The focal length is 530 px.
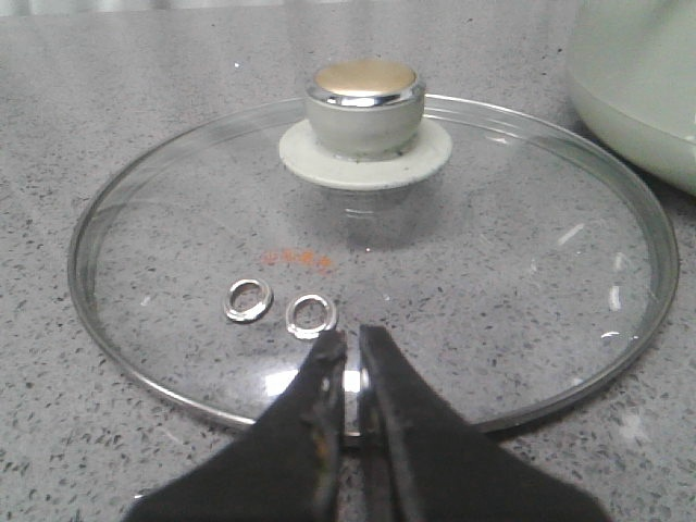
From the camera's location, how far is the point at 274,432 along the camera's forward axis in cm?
7.1

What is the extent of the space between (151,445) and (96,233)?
0.385 ft

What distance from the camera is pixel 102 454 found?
0.481 ft

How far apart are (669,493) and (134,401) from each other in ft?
0.479

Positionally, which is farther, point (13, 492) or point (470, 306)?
point (470, 306)

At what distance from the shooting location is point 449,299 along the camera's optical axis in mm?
192

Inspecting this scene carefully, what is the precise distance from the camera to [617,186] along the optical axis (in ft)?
0.812

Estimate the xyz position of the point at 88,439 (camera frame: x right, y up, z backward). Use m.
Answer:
(-0.072, -0.056, -0.150)

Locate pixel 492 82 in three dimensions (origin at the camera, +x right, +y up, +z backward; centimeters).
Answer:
(10.0, 11.0, -37.6)

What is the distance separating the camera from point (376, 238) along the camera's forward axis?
22.4 centimetres

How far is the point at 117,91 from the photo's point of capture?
38.0 cm

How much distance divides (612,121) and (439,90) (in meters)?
0.146

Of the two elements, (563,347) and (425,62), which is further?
(425,62)

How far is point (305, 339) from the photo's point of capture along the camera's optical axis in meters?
0.177

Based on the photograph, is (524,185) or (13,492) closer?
(13,492)

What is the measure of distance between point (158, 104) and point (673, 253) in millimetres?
308

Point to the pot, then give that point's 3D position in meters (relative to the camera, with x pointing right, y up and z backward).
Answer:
(642,87), at (0.119, 0.061, -0.219)

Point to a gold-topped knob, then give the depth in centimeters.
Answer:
(364, 104), 18.8 centimeters

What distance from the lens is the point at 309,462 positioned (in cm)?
6.3
